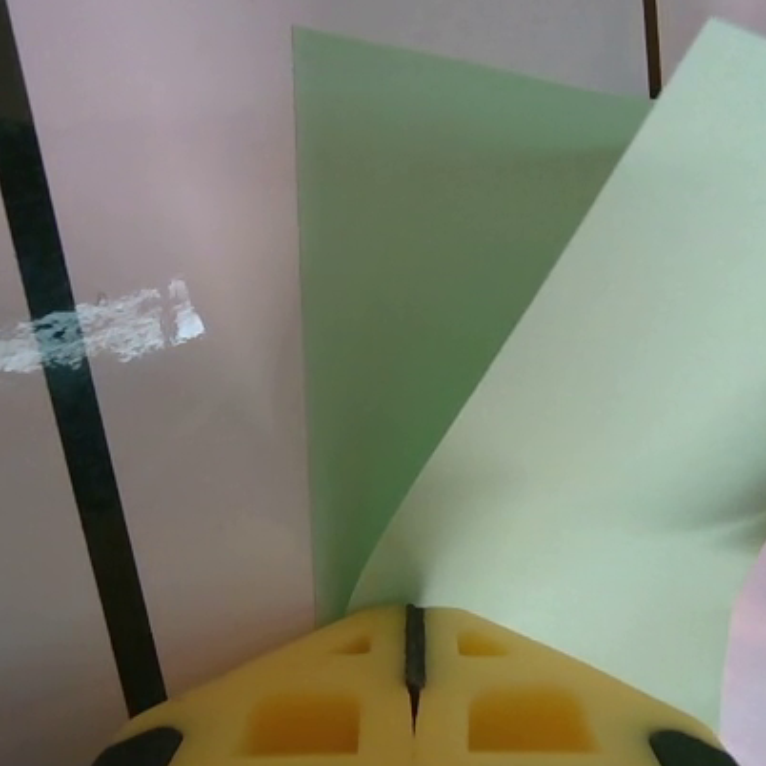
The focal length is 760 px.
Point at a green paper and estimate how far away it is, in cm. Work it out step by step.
Location: (452, 174)
Edges: (376, 541), (473, 65)
Span in the image = √((473 - 376)² + (541 - 65)²) = 486 px
True span ≈ 6.2 cm
Depth = focal length × true span / span in the image = 760 × 6.2 / 486 = 9.7 cm
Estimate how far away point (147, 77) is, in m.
0.07
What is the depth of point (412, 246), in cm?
9.3
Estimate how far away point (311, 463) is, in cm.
8.6
